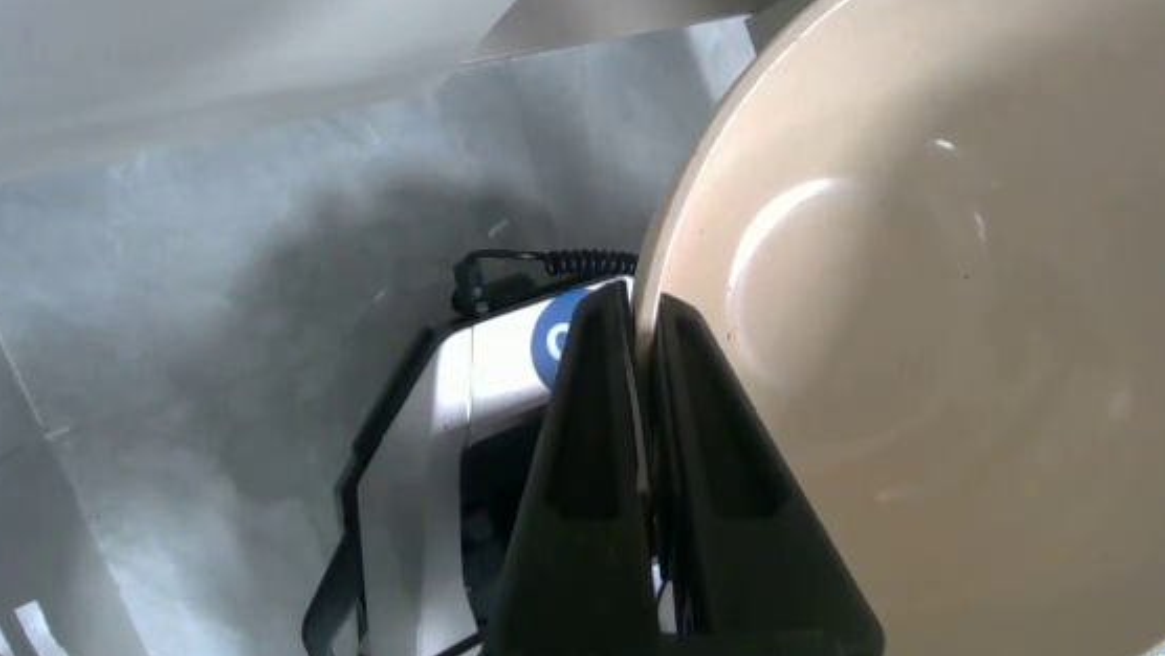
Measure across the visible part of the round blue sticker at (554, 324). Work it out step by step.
Real span ≈ 7.6 cm
Endpoints: (536, 373), (567, 293)
Apparent span = sqrt((567 - 536)^2 + (373 - 293)^2) = 86 px
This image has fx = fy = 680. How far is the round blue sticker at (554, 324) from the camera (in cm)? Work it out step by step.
Depth = focal length * real span / apparent span = 680 * 7.6 / 86 = 60.1 cm
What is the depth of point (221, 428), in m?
0.72
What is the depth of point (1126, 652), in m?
0.14
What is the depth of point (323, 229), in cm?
72.7
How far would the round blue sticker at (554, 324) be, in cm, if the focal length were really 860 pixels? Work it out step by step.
Depth = focal length * real span / apparent span = 860 * 7.6 / 86 = 76.0 cm
